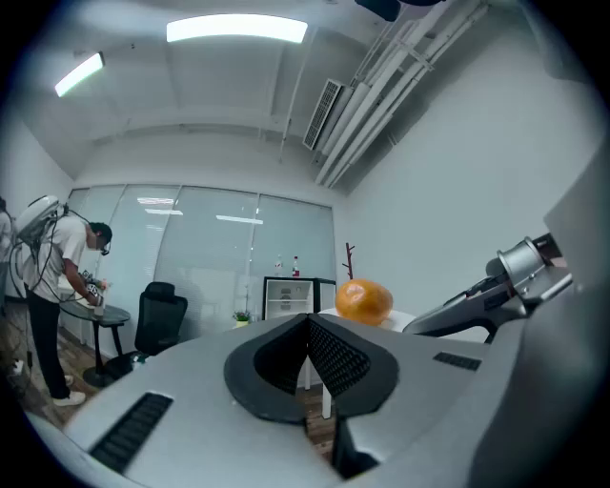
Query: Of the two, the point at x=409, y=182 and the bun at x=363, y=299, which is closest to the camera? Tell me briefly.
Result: The bun at x=363, y=299.
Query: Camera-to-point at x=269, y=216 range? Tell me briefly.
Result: Somewhere near 177 cm.
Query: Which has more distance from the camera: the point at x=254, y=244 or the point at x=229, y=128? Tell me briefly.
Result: That's the point at x=229, y=128.
